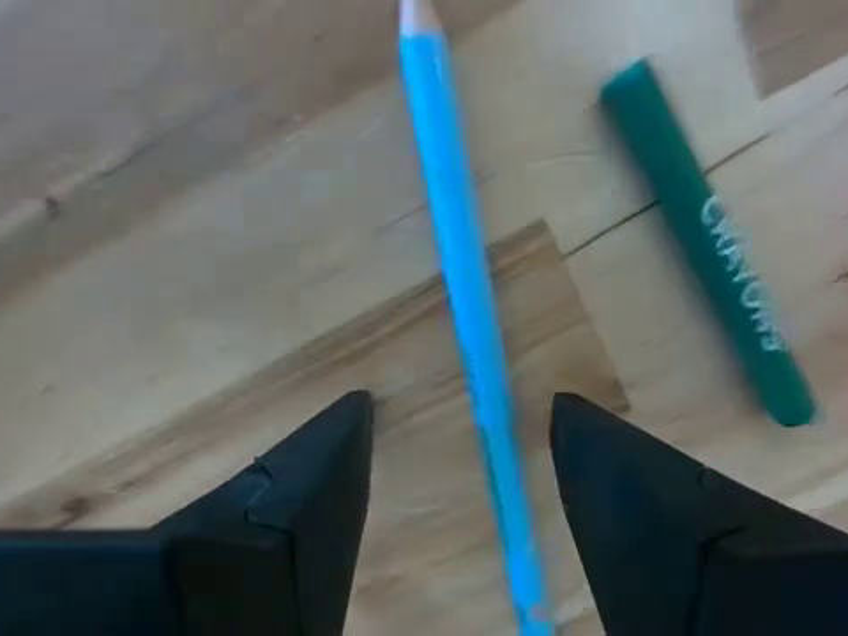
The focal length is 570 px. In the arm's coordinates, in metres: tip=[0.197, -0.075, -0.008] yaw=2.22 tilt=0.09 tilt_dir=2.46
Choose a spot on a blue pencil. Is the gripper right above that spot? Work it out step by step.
Blue pencil: pixel (463, 318)
Spot straight below the gripper: (469, 422)
Error right in the picture ≈ -0.002 m
Error up in the picture ≈ 0.023 m
Picture right, in the arm's axes = (cos(yaw), sin(yaw)) = (cos(2.22), sin(2.22)) = (-0.605, 0.797)
Picture up, in the arm's axes = (-sin(yaw), cos(yaw)) = (-0.797, -0.605)
Move = error right · picture right + error up · picture up = -0.002 · (-0.605, 0.797) + 0.023 · (-0.797, -0.605) = (-0.017, -0.016) m
New position = tip + move = (0.197, -0.075) + (-0.017, -0.016) = (0.180, -0.091) m
Distance to move = √((-0.017)² + (-0.016)²) = 0.023 m
Lined up (within 0.02 m)? 0.023 ≥ 0.02, so no
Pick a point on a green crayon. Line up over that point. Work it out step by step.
Green crayon: pixel (716, 265)
Spot straight below the gripper: (469, 422)
Error right in the picture ≈ 0.040 m
Error up in the picture ≈ 0.031 m
Picture right, in the arm's axes = (cos(yaw), sin(yaw)) = (cos(2.22), sin(2.22)) = (-0.605, 0.797)
Picture up, in the arm's axes = (-sin(yaw), cos(yaw)) = (-0.797, -0.605)
Move = error right · picture right + error up · picture up = 0.040 · (-0.605, 0.797) + 0.031 · (-0.797, -0.605) = (-0.049, 0.013) m
New position = tip + move = (0.197, -0.075) + (-0.049, 0.013) = (0.148, -0.062) m
Distance to move = √((-0.049)² + 0.013²) = 0.051 m
Lined up already (within 0.02 m)? 0.051 ≥ 0.02, so no
